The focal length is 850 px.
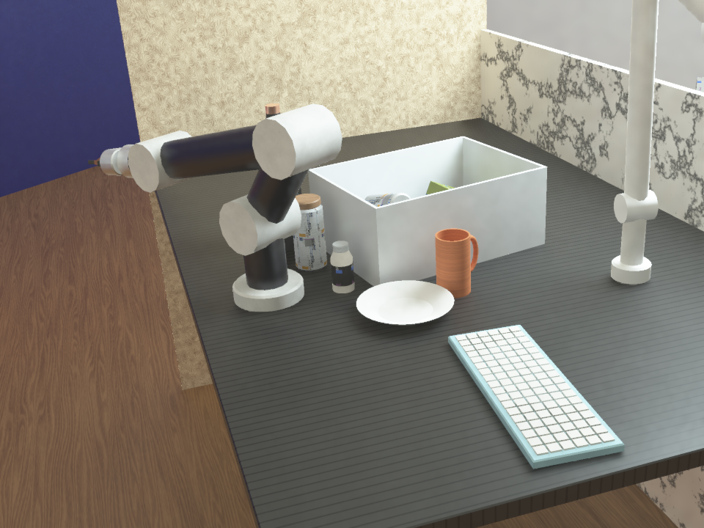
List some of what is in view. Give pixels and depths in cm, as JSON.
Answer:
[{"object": "mug", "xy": [455, 260], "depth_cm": 156.3}, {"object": "bottle", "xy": [342, 268], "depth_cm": 162.2}]

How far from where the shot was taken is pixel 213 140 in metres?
1.578

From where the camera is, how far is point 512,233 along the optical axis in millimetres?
1750

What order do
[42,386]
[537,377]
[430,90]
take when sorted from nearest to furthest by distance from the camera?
1. [537,377]
2. [430,90]
3. [42,386]

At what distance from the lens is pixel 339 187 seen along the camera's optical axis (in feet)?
5.573

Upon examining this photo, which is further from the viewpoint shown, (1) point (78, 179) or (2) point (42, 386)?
(1) point (78, 179)

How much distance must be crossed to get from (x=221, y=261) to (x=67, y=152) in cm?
368.3

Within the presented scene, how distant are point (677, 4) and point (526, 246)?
3.208 metres

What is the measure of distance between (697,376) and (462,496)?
1.510 ft

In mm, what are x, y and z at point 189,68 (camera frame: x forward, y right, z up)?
(2453, -468, 564)

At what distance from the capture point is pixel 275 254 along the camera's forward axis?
157.8cm

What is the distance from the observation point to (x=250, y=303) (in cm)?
158.4

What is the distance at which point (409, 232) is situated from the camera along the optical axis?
162.7cm

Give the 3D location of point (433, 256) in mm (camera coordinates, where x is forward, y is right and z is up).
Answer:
(1674, 161, 15)

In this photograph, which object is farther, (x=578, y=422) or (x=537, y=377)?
(x=537, y=377)

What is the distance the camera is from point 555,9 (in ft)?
15.820

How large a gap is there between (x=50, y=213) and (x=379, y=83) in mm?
2588

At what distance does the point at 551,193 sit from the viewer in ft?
6.838
